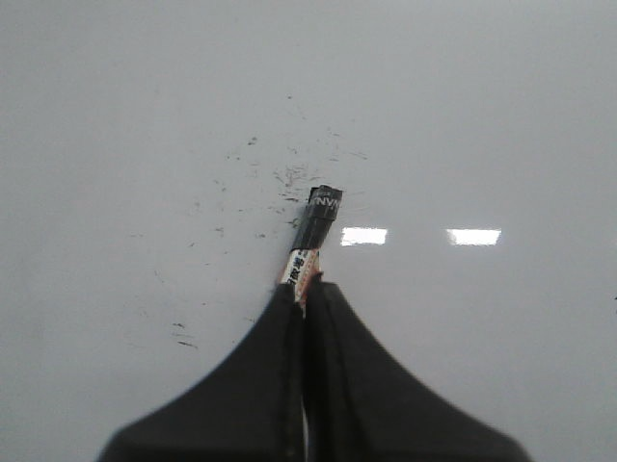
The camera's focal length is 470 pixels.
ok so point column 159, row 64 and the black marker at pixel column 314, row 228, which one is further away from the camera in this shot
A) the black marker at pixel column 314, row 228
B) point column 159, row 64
B
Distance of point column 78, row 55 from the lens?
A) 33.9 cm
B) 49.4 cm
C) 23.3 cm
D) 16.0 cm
A
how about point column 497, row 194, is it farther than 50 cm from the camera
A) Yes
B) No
B
